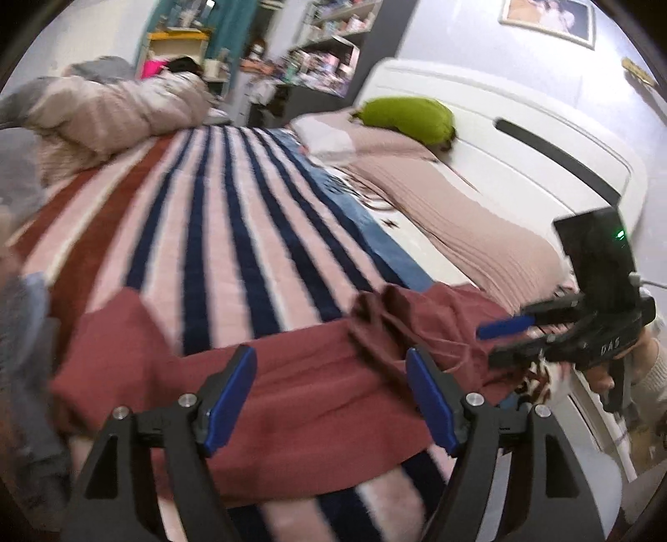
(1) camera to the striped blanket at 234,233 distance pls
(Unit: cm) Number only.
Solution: 34.0
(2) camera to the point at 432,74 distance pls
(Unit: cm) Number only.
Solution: 83.5
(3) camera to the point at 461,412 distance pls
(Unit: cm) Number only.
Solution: 6.8
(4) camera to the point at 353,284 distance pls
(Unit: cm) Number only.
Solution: 32.7
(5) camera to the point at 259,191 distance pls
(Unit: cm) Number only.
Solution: 47.7
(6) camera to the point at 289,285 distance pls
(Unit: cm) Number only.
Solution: 29.0
